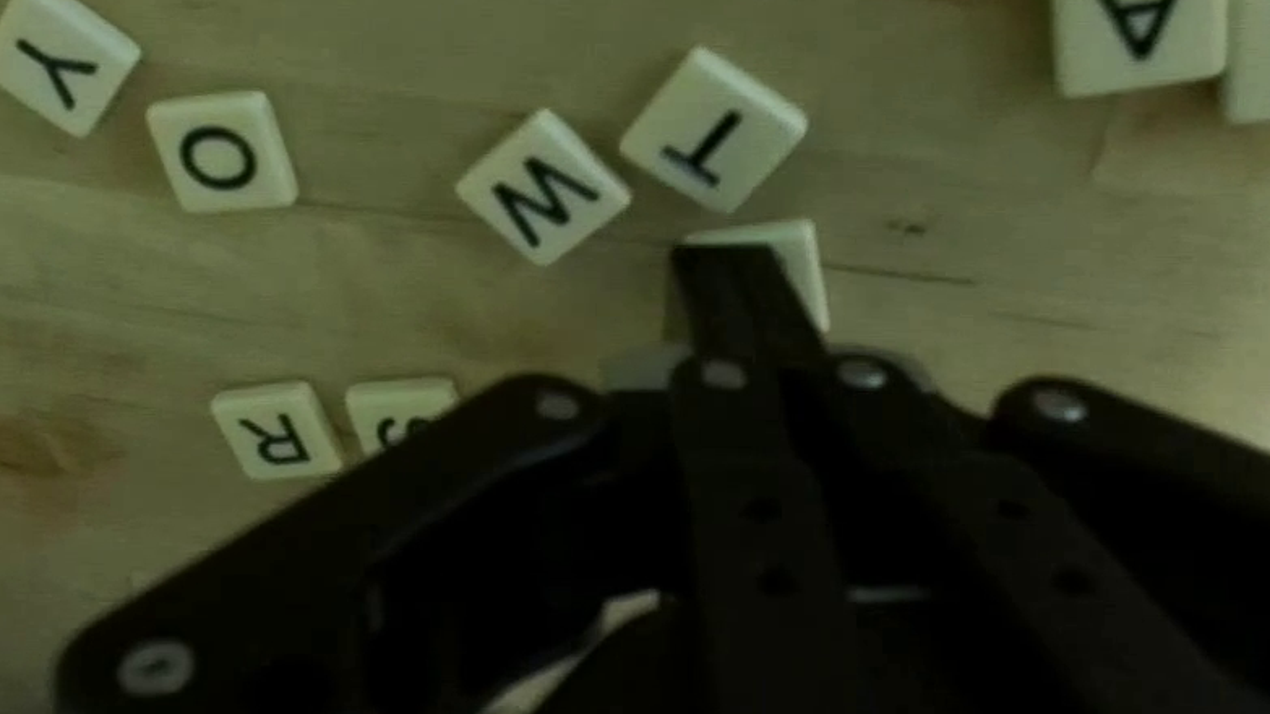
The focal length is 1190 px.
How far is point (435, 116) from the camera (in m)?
0.171
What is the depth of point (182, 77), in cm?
17.5
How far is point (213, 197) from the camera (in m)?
0.180
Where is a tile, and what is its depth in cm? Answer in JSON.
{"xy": [712, 137], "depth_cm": 16.2}
